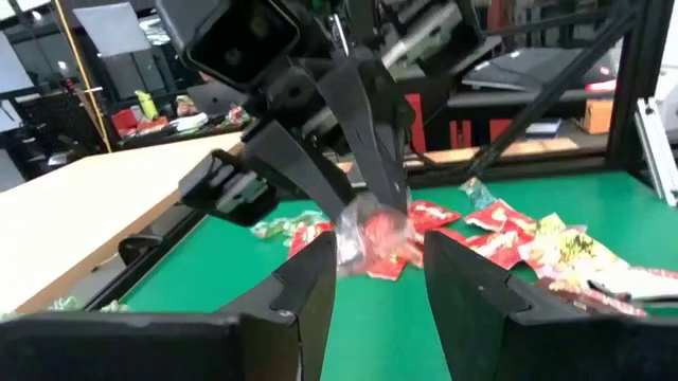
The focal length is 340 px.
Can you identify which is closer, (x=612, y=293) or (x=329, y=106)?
(x=329, y=106)

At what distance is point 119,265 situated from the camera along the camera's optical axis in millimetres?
567

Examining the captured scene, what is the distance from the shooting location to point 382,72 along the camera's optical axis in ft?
0.539

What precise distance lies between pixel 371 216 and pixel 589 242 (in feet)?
1.055

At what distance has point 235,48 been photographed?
0.158 meters

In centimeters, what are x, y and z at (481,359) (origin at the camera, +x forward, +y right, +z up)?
(6.6, 2.7, -3.2)

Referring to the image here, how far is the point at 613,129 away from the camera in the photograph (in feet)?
1.683

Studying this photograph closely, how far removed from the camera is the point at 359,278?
16.45 inches

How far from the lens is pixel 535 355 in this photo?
0.161ft

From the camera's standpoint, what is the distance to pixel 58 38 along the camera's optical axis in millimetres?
3044

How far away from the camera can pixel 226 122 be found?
192.6 centimetres

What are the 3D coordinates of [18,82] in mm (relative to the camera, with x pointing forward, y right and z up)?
(3167, -3011, 1043)

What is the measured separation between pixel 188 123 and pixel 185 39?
85.11 inches

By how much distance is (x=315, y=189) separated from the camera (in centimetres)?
16.3

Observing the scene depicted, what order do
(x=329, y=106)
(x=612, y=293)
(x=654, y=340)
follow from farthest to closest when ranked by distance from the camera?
(x=612, y=293) > (x=329, y=106) > (x=654, y=340)

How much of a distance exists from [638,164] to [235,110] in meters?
2.003

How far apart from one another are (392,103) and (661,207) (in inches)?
18.40

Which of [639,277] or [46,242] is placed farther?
[46,242]

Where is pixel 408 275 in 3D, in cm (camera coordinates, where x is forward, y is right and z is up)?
(40.5, 7.8, -9.7)

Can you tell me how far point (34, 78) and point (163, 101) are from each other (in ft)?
5.750

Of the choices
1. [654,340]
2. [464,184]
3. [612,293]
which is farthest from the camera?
[464,184]

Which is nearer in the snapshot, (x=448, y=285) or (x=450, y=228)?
(x=448, y=285)

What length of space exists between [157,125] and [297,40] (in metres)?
2.432
